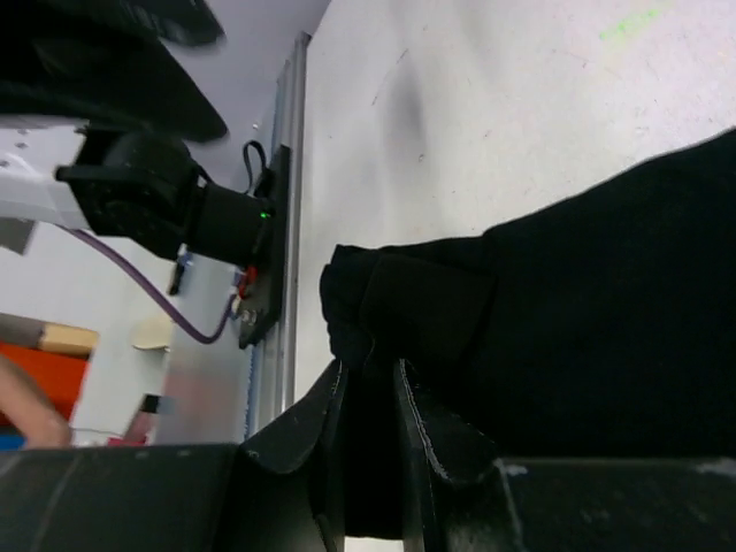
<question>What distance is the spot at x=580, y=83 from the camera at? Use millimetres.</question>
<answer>Its depth is about 144 millimetres.</answer>
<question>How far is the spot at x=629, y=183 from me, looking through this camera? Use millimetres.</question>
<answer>Roughly 114 millimetres from the viewpoint.</answer>
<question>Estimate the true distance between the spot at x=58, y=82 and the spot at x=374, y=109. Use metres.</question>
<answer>About 0.169 metres, straight-line.</answer>
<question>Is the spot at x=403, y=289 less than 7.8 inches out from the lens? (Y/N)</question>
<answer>Y</answer>
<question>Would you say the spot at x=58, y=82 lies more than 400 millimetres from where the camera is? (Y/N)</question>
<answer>N</answer>
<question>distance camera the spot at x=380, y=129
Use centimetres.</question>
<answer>Depth: 26.7 centimetres.</answer>
